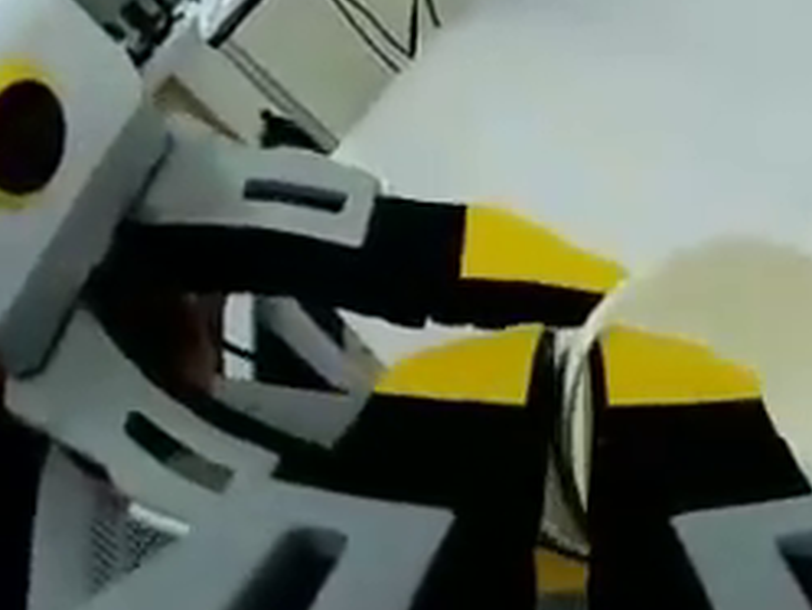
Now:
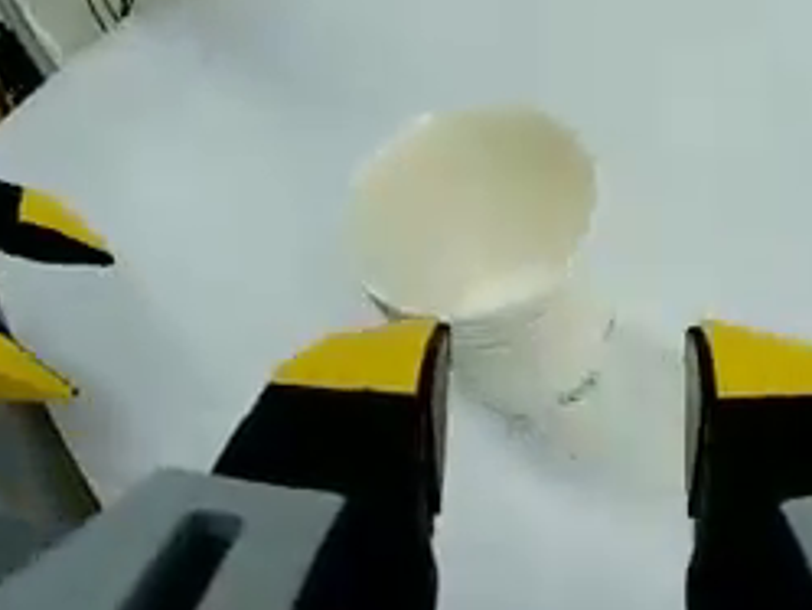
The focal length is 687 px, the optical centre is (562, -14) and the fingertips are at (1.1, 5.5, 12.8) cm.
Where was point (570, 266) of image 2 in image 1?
out of view
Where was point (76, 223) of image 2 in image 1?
[554, 246]
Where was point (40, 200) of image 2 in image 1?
[491, 220]
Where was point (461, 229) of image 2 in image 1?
out of view
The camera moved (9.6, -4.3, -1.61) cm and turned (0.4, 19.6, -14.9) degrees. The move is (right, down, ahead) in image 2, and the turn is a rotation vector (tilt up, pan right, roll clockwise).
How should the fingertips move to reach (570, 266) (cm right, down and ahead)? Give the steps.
In image 1: out of view, so can't triangulate
Depth ≈ 16.9 cm
Right of the camera ≈ 0.2 cm
Down from the camera ≈ 7.3 cm
From the fingertips = (right, down, depth) - fingertips = (0.2, 7.3, 16.9) - (1.1, 5.5, 12.8) = (-0.9, 1.8, 4.1) cm
Is that point where the fingertips would close? no
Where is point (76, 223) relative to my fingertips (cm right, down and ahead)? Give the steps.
In image 1: (554, 246)
Lens distortion: too large to triangulate
Depth ≈ 23.5 cm
Right of the camera ≈ -21.5 cm
Down from the camera ≈ 10.5 cm
From the fingertips = (right, down, depth) - fingertips = (-21.5, 10.5, 23.5) - (1.1, 5.5, 12.8) = (-22.6, 5.0, 10.7) cm
Is that point where the fingertips would close? no
